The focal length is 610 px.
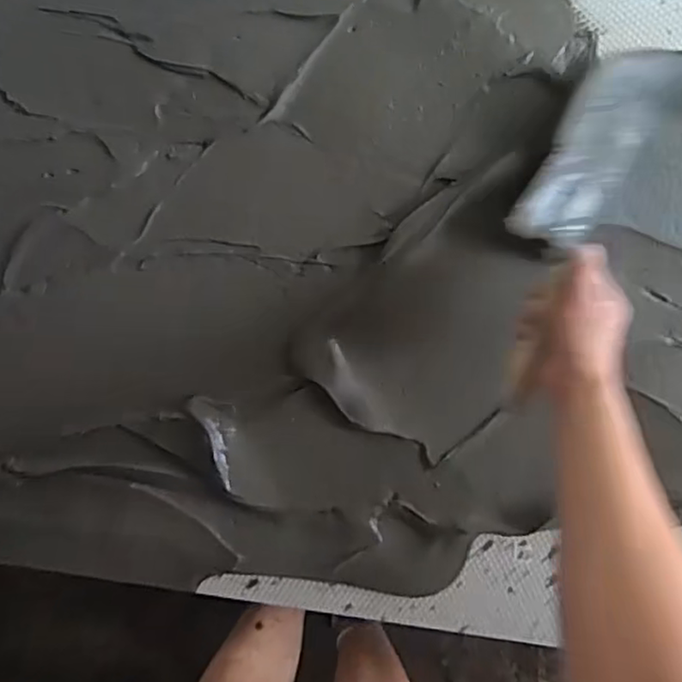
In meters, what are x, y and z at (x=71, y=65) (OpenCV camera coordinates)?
(-0.309, -0.317, 0.657)

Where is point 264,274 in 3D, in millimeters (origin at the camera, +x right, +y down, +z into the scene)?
(-85, -80, 685)

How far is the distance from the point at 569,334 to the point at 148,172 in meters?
0.483

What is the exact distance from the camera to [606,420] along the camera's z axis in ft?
1.552

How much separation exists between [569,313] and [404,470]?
11.02 inches

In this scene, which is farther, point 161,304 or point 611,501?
point 161,304

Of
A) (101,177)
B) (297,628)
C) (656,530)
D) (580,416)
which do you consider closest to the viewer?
(656,530)

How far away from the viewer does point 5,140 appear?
69.4 cm

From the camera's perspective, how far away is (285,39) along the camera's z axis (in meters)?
0.608

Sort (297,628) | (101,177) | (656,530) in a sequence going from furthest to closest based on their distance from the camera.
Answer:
(297,628) > (101,177) > (656,530)

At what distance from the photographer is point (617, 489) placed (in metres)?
0.443

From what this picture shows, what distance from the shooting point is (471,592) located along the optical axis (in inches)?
28.70

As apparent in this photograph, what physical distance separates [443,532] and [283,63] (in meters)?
0.537

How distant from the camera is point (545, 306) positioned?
0.539m

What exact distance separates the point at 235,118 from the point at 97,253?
235 millimetres

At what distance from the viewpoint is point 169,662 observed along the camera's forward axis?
1.375m

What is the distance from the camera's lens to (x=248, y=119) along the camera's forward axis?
64.3 centimetres

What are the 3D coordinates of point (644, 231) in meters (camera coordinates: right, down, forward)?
(0.311, -0.114, 0.603)

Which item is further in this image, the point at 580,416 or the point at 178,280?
the point at 178,280

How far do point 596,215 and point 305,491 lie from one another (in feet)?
1.437

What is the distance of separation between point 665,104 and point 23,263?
2.407ft

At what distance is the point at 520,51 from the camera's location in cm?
57.7

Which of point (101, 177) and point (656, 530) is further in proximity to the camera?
point (101, 177)
